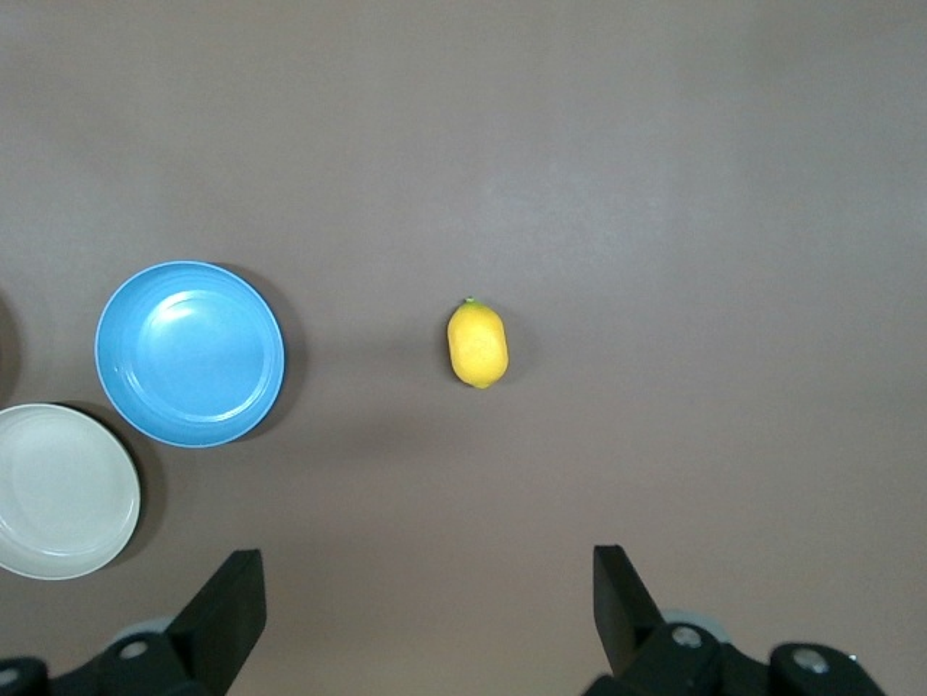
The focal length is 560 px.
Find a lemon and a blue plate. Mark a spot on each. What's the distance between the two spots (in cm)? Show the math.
Lemon: pixel (478, 347), depth ≈ 54.9 cm
Blue plate: pixel (189, 337), depth ≈ 60.1 cm
Offset across the image ≈ 31.1 cm
Depth offset = 60.1 − 54.9 = 5.2 cm
Straight-line distance = √(offset across the image² + depth offset²) = √(31.1² + 5.2²) = 31.5 cm
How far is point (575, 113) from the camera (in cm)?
58.0
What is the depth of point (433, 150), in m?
0.58
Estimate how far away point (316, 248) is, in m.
0.60
